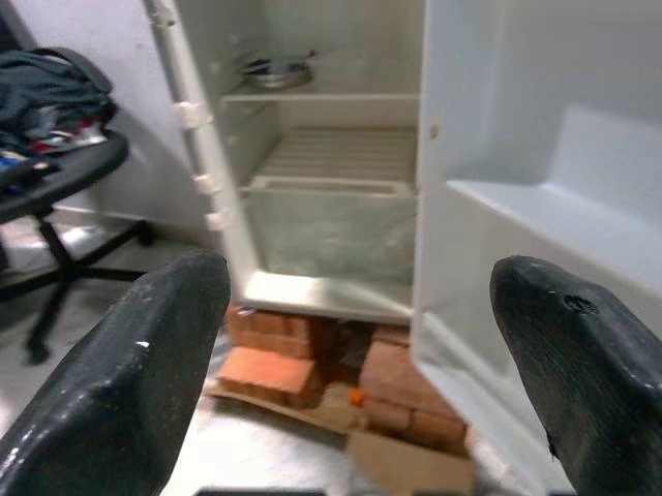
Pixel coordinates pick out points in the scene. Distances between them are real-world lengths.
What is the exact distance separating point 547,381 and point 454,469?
801 millimetres

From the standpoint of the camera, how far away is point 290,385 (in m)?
0.926

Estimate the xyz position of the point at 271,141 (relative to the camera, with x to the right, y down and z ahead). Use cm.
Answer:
(-13.6, -24.5, 93.2)

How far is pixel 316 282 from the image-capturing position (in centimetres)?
91.2

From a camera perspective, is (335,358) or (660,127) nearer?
(660,127)

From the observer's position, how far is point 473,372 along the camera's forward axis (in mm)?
615

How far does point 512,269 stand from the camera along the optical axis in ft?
0.295

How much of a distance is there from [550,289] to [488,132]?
433mm

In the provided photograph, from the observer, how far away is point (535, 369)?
8.3 centimetres

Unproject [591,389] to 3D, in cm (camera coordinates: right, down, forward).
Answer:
(4.1, 2.2, 6.6)

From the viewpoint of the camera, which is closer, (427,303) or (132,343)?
(132,343)

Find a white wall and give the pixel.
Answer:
(93, 41)

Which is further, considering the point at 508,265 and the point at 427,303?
the point at 427,303

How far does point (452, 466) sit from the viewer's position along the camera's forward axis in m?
0.764

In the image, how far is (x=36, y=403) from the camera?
5.8 cm

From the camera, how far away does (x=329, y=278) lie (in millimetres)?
915

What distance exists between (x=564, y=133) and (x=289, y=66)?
515mm

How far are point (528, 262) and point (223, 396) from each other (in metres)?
0.962
